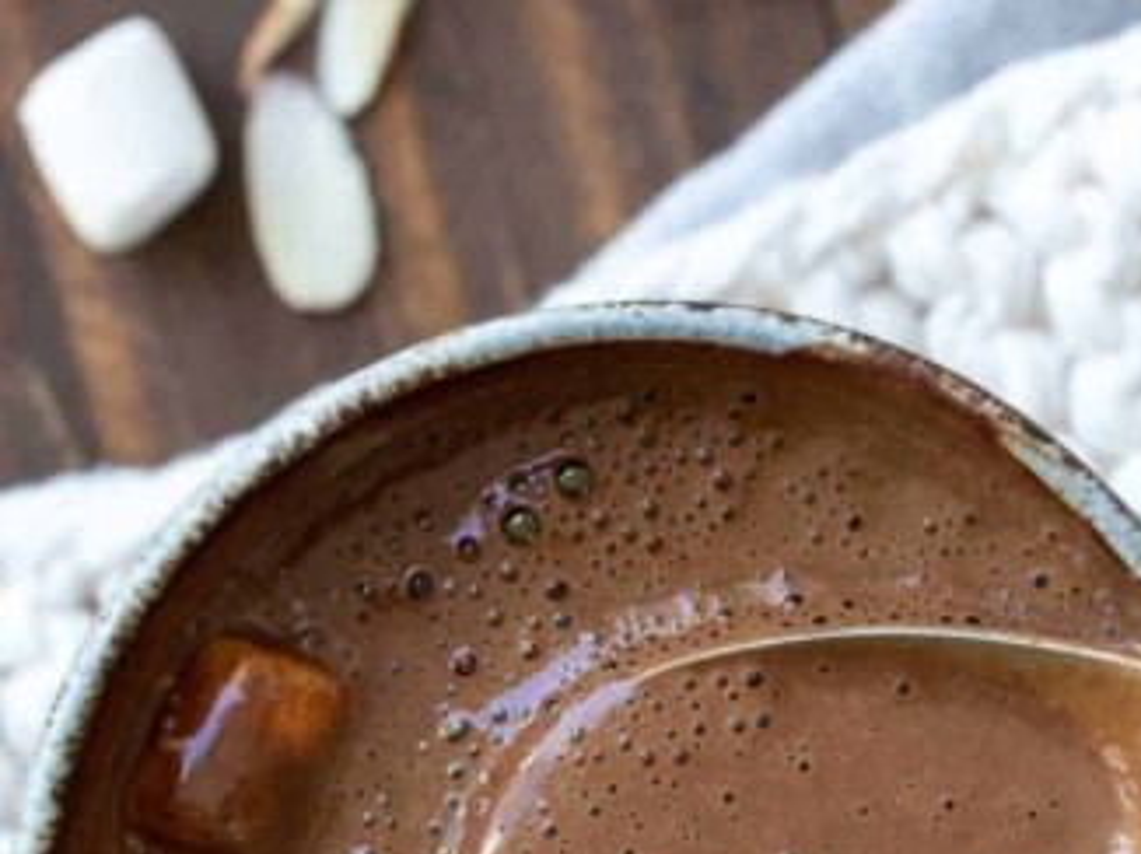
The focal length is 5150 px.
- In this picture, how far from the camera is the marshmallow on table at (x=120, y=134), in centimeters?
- ~42.4 centimeters
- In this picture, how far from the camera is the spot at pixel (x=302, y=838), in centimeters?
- ~36.0 centimeters
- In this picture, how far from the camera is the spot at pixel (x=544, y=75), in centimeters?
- ~43.0 centimeters
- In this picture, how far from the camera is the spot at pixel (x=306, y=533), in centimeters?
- ~36.3 centimeters
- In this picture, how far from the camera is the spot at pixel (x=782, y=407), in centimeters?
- ~36.2 centimeters
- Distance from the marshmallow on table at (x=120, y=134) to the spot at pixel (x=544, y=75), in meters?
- ~0.036 meters
